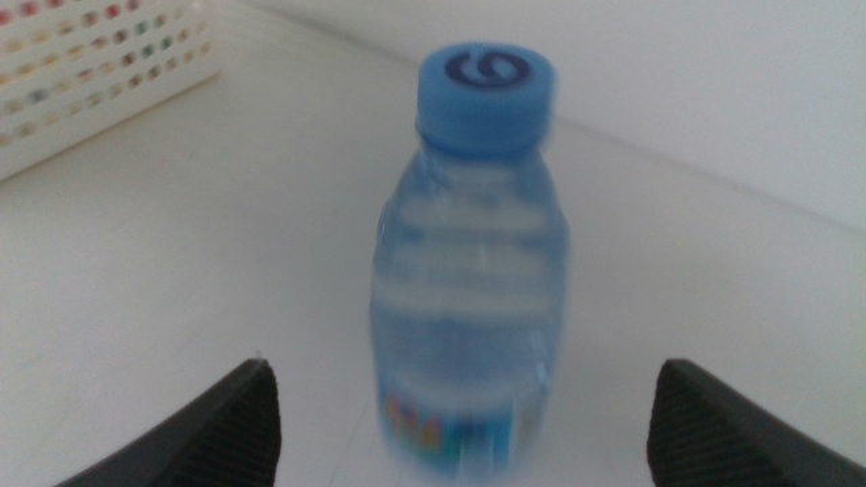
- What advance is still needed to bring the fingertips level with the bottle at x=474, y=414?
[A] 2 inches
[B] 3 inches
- B
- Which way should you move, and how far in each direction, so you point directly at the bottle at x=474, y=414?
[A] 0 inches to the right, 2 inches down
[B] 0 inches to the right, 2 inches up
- A
